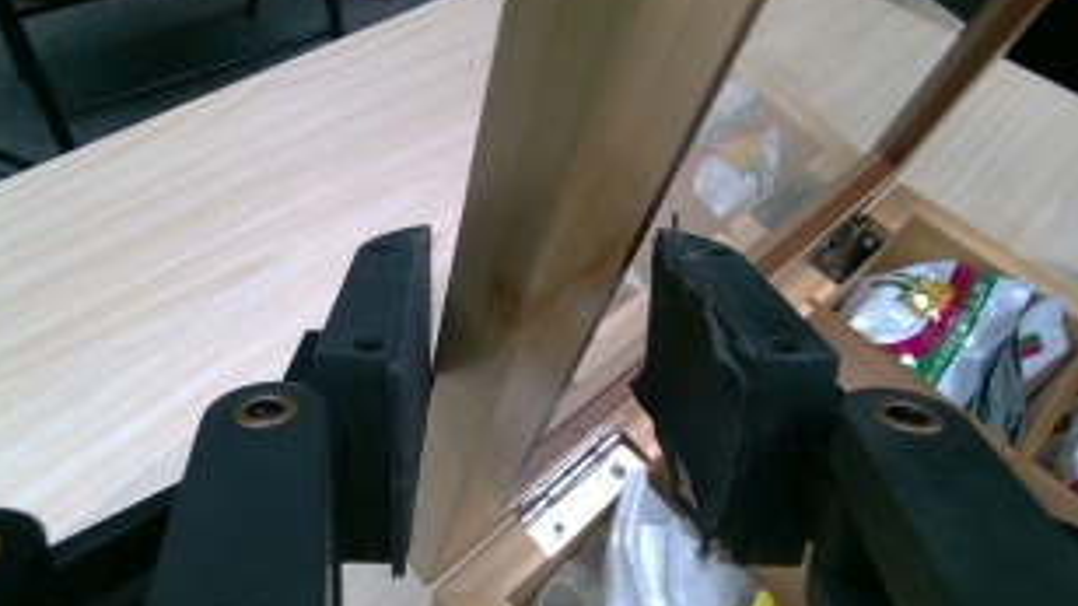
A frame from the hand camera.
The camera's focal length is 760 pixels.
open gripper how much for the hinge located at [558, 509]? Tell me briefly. A gripper closing on the hinge located at [558, 509] needs an opening of about 1.4 cm.
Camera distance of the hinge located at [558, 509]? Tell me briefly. The estimated depth of the hinge located at [558, 509] from the camera is 19.2 cm.
